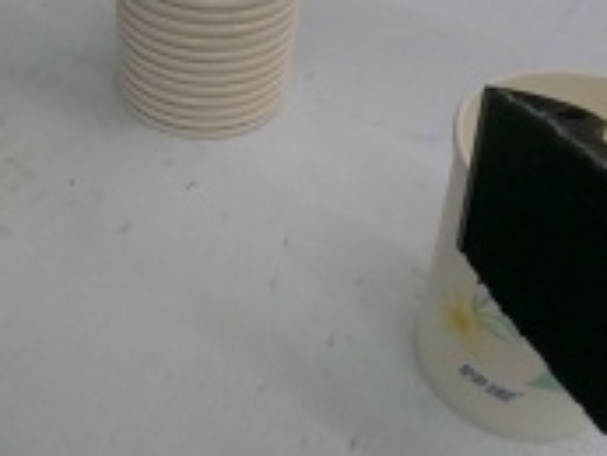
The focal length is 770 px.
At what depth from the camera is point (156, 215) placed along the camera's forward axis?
269 millimetres

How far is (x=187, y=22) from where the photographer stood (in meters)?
0.26

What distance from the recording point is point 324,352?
240mm

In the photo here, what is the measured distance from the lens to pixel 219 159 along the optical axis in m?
0.29

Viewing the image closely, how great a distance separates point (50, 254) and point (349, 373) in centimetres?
10.4

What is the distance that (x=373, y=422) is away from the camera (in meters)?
0.23

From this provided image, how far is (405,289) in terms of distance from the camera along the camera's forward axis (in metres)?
0.26

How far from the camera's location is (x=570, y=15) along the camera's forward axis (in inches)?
15.71

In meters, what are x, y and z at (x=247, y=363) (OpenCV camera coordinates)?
(-0.018, 0.040, 0.233)

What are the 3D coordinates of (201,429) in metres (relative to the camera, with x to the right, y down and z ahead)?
(-0.029, 0.056, 0.216)

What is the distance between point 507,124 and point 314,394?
0.453 feet

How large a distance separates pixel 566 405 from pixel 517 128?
13.0 cm

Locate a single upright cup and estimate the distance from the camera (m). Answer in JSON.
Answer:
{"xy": [471, 356], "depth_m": 0.215}

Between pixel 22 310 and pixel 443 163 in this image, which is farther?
pixel 443 163

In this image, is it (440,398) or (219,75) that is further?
(219,75)

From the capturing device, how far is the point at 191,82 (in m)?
0.28

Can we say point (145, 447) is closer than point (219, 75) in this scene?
Yes

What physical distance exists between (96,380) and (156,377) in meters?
0.02
